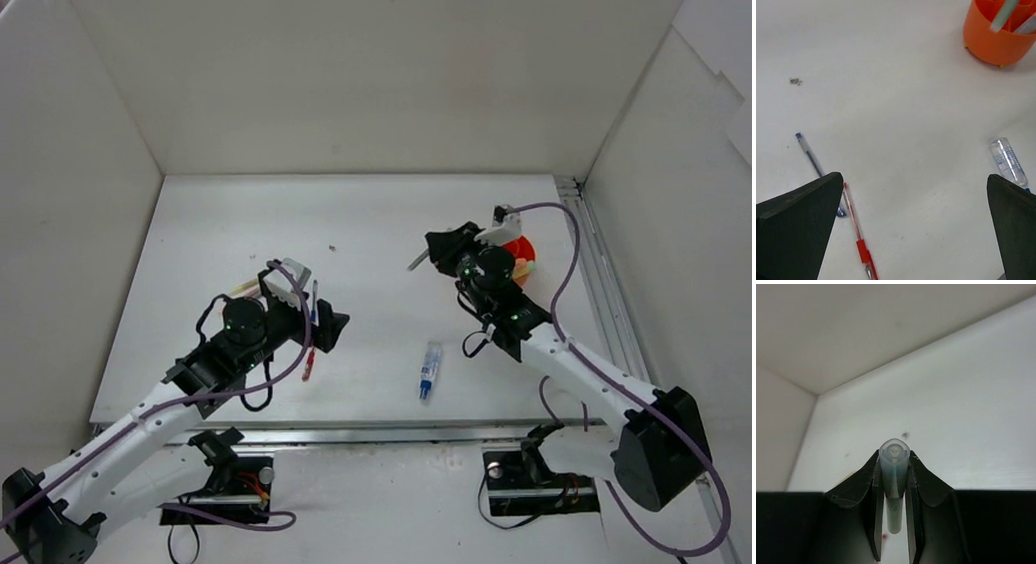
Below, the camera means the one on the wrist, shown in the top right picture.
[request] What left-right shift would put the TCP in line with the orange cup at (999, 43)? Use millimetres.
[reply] The horizontal offset in the image from the tool tip to the orange cup at (999, 43) is 143 mm right.
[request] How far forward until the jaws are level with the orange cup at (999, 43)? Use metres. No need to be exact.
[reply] Only counting the approach direction, the orange cup at (999, 43) is forward of the fingertip plane by 0.34 m.
